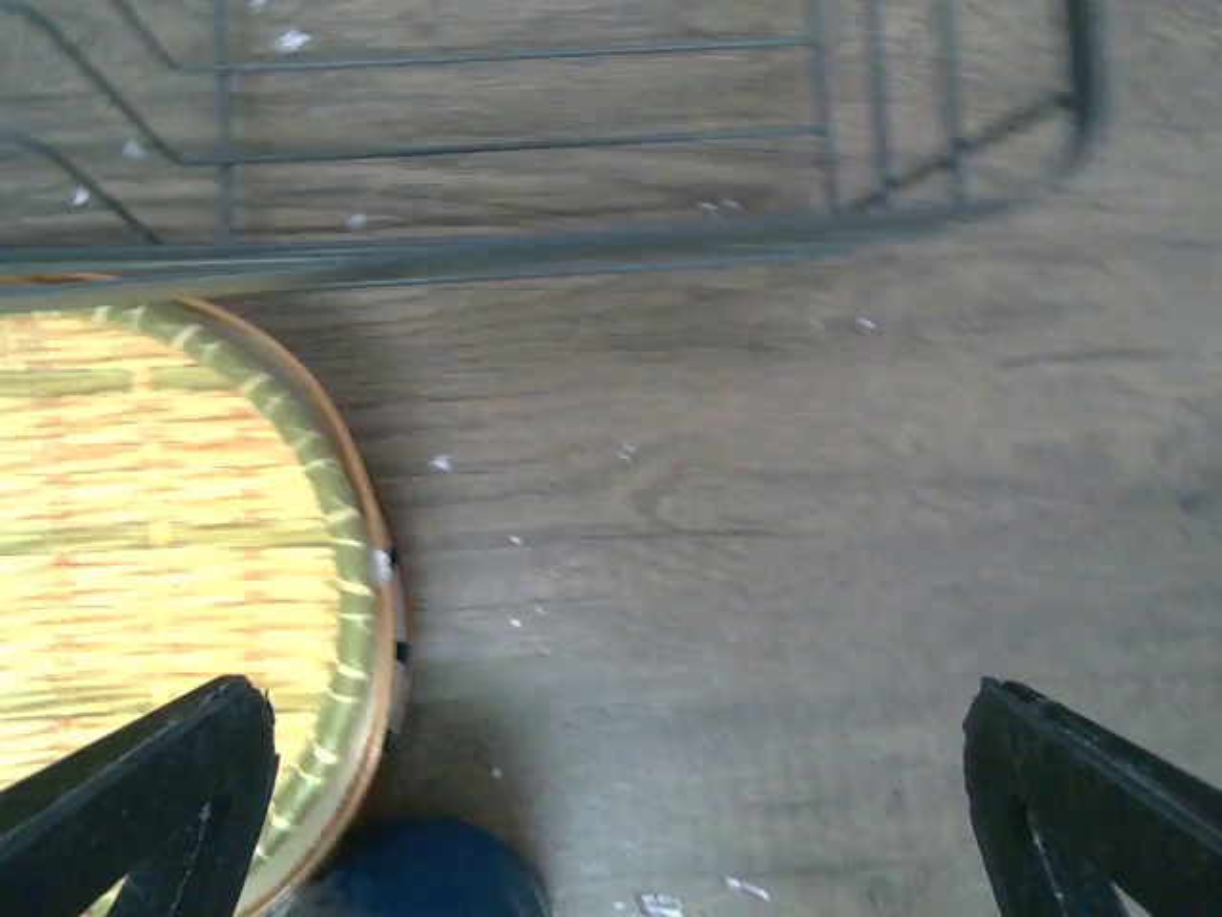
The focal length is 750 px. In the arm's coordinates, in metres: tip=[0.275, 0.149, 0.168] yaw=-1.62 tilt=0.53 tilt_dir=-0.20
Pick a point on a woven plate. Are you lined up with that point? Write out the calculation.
Woven plate: at (193, 535)
Going straight down, the gripper lands at: (577, 601)
Offset right in the picture: about -0.109 m
Offset up in the picture: about 0.022 m
Picture right, in the arm's axes = (cos(yaw), sin(yaw)) = (cos(-1.62), sin(-1.62)) = (-0.049, -0.999)
Picture up, in the arm's axes = (-sin(yaw), cos(yaw)) = (0.999, -0.049)
Move = offset right * picture right + offset up * picture up = -0.109 * (-0.049, -0.999) + 0.022 * (0.999, -0.049) = (0.027, 0.108) m
Target = tip + move = (0.275, 0.149) + (0.027, 0.108) = (0.302, 0.257) m
Distance to move = sqrt(0.027^2 + 0.108^2) = 0.111 m
Lined up (within 0.02 m)? 0.111 >= 0.02, so no
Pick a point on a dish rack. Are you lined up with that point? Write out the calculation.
Dish rack: at (871, 190)
Going straight down, the gripper lands at: (577, 601)
Offset right in the picture: about 0.105 m
Offset up in the picture: about 0.145 m
Picture right, in the arm's axes = (cos(yaw), sin(yaw)) = (cos(-1.62), sin(-1.62)) = (-0.049, -0.999)
Picture up, in the arm's axes = (-sin(yaw), cos(yaw)) = (0.999, -0.049)
Move = offset right * picture right + offset up * picture up = 0.105 * (-0.049, -0.999) + 0.145 * (0.999, -0.049) = (0.140, -0.112) m
Target = tip + move = (0.275, 0.149) + (0.140, -0.112) = (0.415, 0.037) m
Distance to move = sqrt(0.140^2 + (-0.112)^2) = 0.179 m
Lined up (within 0.02 m)? 0.179 >= 0.02, so no
